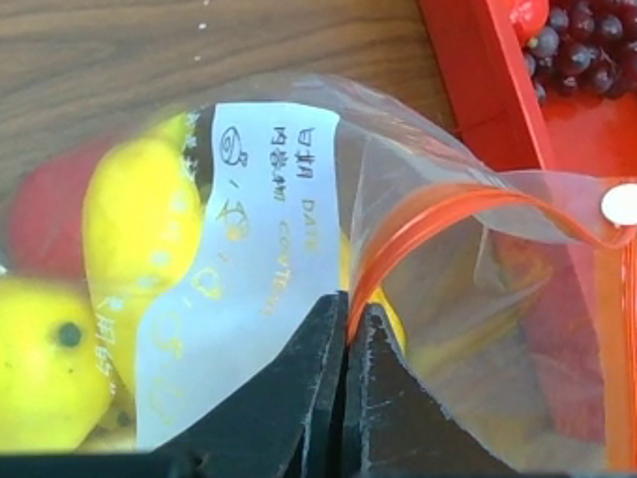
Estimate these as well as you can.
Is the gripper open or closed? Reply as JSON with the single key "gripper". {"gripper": "closed"}
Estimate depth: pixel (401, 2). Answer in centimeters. 45.1 centimeters
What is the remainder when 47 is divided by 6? The remainder is 5.
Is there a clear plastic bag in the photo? Yes, there is a clear plastic bag in the photo.
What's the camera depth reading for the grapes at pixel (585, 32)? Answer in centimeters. 44.6 centimeters
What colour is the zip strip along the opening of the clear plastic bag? Orange
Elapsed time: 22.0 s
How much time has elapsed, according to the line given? The elapsed time is 22.0 s.
